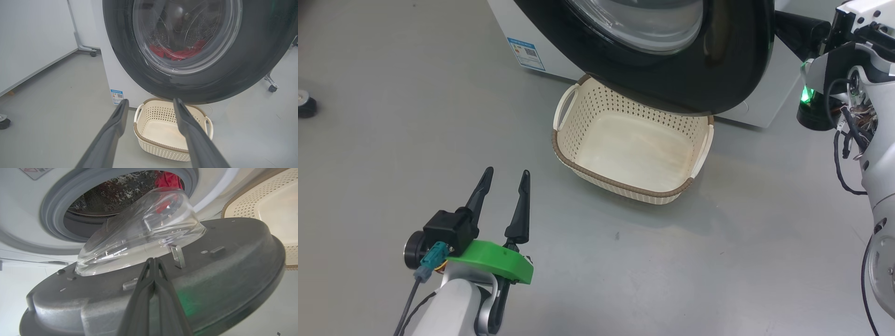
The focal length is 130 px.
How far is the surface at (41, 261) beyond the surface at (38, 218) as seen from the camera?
Roughly 14.2 cm
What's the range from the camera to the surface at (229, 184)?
Roughly 28.0 cm
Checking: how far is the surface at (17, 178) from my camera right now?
Roughly 11.3 cm
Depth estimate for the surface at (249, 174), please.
Roughly 25.1 cm
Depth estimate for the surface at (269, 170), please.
Roughly 25.5 cm
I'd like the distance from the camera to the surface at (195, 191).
Roughly 30.0 cm
